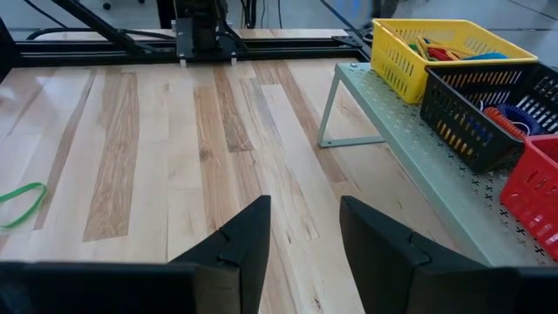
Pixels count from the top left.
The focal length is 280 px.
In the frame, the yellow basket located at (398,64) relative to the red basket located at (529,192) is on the left.
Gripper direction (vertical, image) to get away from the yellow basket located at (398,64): down.
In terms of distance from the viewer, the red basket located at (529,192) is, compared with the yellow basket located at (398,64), closer.
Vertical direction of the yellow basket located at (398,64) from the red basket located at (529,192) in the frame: up
